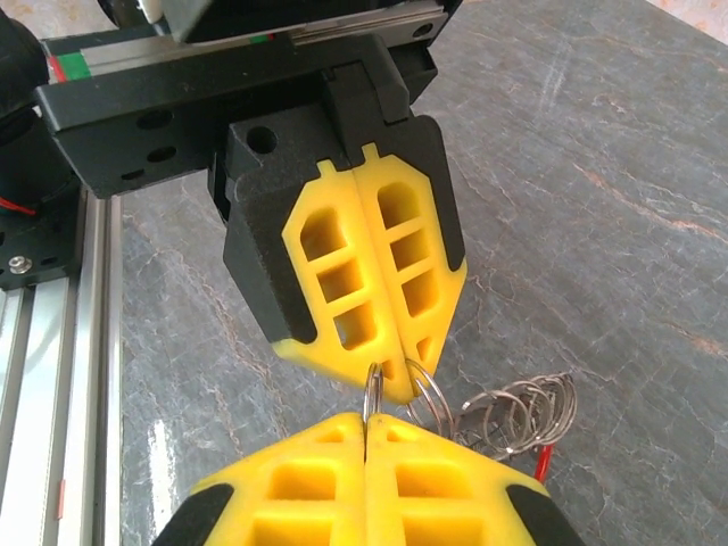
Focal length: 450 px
Query: The surface at (294, 353) or the surface at (96, 447), farther from camera? Answer in JSON.
Result: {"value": "surface at (96, 447)"}
Query: Find the distance between the surface at (684, 212) and the camera. [m] Answer in JSON.
Result: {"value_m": 0.360}
Query: depth check: the surface at (685, 471) vs the surface at (449, 206), which is farther
Answer in JSON.
Result: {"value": "surface at (685, 471)"}
Query: Tell me the distance between the camera and the surface at (687, 420). [m] Answer in JSON.
Result: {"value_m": 0.254}
Query: What distance separates the surface at (684, 212) from the surface at (501, 346)? [m] Answer in JSON.
Result: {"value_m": 0.212}
Query: How far away does the surface at (501, 346) sit from the point where this was shot? [m] Answer in JSON.
Result: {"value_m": 0.284}
